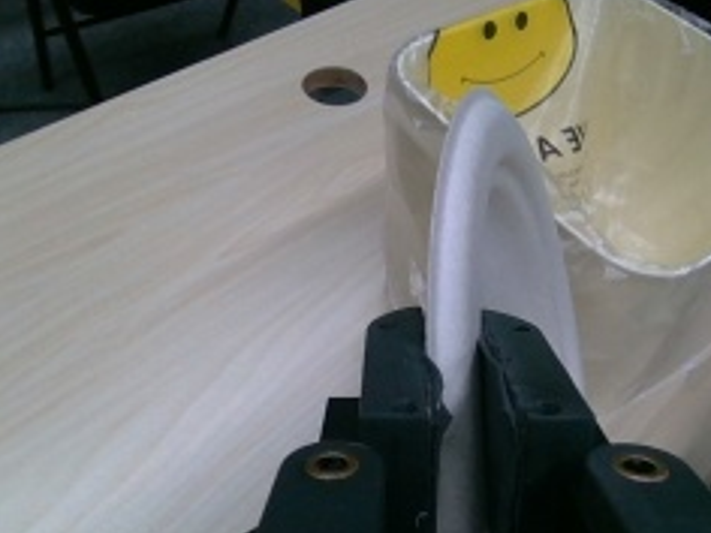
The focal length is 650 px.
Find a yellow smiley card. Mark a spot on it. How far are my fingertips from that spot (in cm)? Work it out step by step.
Where the fingertips would meet: at (454, 371), depth ≈ 11.2 cm
Yellow smiley card: at (507, 52), depth ≈ 31.8 cm
Ahead = object depth - fingertip depth = 31.8 - 11.2 = 20.6 cm
Right of the fingertips ≈ 4.6 cm
Down from the fingertips ≈ -14.4 cm
Straight-line distance = √(ahead² + right² + down²) = √(20.6² + 4.6² + (-14.4)²) = 25.6 cm
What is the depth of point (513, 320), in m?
0.11
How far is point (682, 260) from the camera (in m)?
0.37
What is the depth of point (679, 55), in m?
0.33
